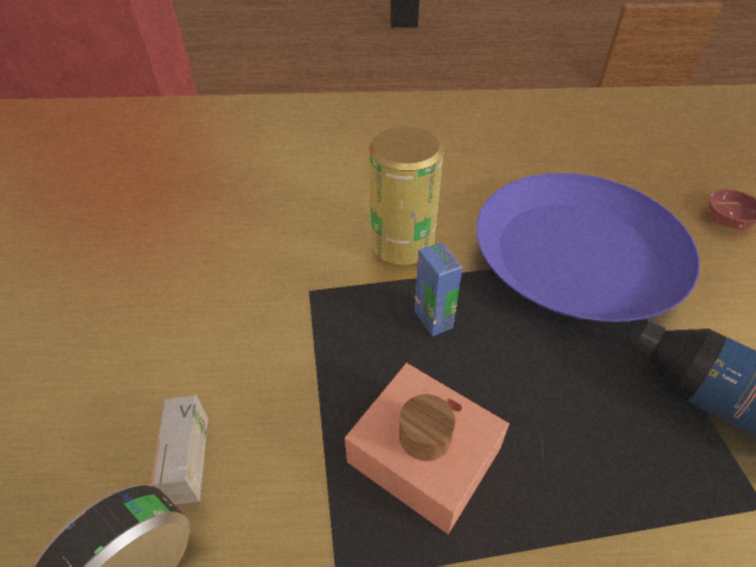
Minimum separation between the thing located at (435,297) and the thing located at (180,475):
20 centimetres
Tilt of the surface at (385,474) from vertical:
1°
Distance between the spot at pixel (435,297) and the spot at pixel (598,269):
19 centimetres
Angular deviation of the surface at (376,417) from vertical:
90°
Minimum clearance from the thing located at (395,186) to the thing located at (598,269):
4 centimetres
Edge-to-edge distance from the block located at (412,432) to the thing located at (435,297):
6 centimetres
